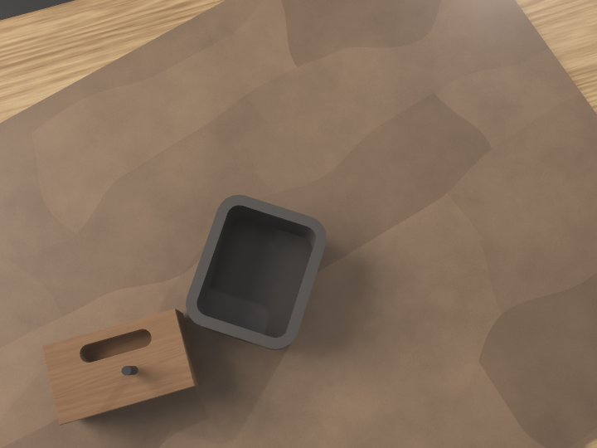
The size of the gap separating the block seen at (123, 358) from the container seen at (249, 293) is 0.7 cm.
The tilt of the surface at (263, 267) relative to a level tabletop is 0°.
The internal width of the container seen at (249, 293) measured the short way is 5.9 cm.
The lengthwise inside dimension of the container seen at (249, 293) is 7.3 cm.
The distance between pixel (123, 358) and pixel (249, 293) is 9.5 cm.
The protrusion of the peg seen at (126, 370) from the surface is 2.4 cm.
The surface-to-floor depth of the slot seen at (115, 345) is 1.4 cm.
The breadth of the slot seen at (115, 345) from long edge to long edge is 1.1 cm.
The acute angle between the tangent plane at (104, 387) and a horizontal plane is 0°.
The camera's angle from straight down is 11°.
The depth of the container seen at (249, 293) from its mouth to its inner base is 4.2 cm.
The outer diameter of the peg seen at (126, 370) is 0.6 cm.
